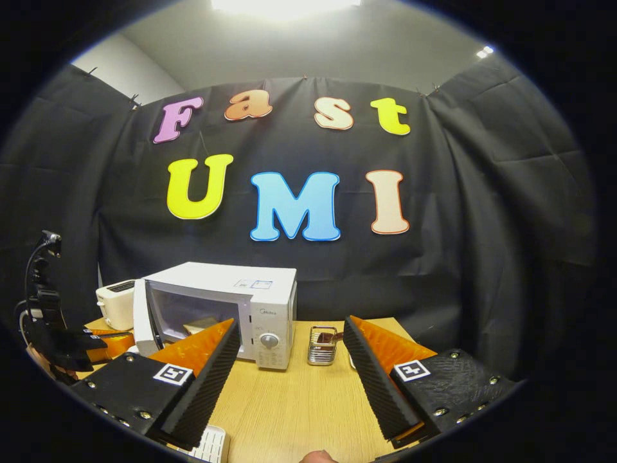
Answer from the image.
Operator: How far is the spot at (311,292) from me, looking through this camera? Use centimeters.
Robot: 75.5 centimeters, roughly.
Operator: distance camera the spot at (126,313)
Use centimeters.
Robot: The spot at (126,313) sits about 43.3 centimeters away.
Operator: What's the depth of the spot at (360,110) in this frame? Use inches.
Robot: 32.6 inches or so.
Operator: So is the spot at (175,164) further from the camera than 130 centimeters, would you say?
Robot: no
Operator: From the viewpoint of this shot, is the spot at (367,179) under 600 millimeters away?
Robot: no
